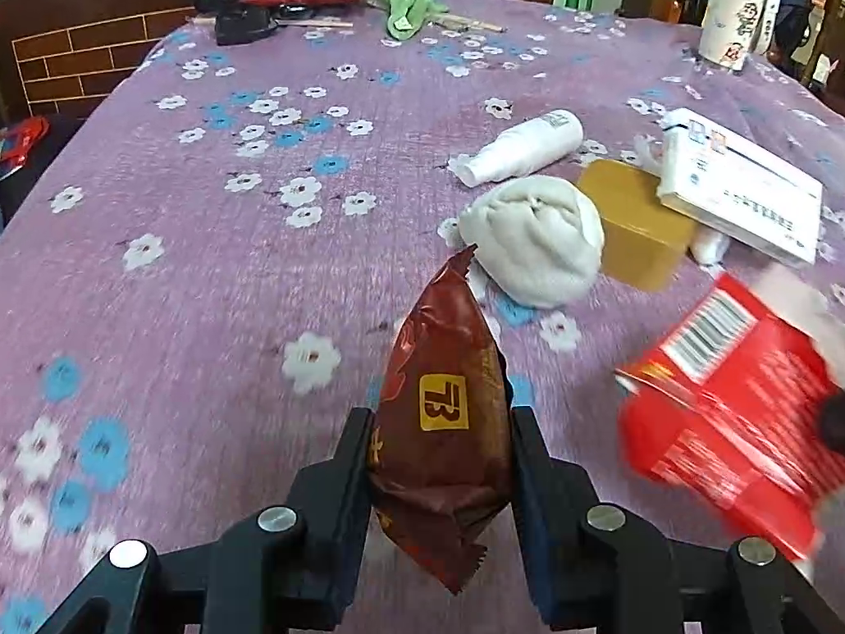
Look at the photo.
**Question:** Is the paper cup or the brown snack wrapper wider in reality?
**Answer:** paper cup

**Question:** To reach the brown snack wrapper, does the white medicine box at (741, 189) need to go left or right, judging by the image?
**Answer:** left

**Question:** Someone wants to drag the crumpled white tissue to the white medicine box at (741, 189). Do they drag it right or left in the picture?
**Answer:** right

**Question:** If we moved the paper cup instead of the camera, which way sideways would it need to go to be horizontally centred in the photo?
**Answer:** left

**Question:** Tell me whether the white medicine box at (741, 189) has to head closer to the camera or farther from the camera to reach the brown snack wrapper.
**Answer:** closer

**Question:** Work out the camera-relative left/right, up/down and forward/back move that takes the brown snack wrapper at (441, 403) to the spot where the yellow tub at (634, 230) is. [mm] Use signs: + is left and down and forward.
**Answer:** (-89, -51, 121)

